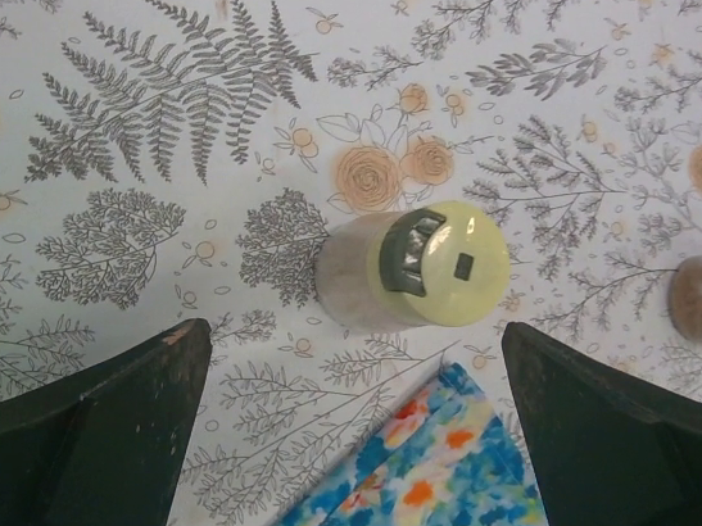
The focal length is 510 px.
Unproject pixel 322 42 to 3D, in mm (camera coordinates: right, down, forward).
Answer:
(-16, -125, 287)

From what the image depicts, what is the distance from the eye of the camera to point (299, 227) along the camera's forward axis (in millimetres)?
277

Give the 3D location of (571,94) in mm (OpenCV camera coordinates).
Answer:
(146, -112, 330)

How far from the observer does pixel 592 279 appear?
0.325 m

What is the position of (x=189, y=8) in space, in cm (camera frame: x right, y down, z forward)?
(-8.6, -13.5, 27.0)

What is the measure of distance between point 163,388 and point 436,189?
219mm

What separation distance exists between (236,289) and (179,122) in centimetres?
9.2

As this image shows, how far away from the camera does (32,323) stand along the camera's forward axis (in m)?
0.240

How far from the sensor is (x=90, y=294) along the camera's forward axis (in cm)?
24.8

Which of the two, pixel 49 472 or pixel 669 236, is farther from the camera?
pixel 669 236

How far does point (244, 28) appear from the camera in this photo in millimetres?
276

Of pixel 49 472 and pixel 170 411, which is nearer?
pixel 49 472

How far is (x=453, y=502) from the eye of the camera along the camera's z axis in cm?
28.4

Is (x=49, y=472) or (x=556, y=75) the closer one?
(x=49, y=472)

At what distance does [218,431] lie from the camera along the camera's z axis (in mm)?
259

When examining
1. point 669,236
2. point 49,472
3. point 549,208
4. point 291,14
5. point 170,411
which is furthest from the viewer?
point 669,236

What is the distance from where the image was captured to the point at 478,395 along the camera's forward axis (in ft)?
0.917

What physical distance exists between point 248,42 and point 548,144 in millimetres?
194

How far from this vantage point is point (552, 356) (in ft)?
0.372

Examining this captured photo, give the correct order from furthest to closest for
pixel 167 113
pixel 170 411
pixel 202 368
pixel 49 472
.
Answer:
pixel 167 113 → pixel 202 368 → pixel 170 411 → pixel 49 472

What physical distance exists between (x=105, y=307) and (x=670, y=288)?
355mm

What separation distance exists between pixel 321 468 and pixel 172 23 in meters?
0.250

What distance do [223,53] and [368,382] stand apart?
19.7 cm
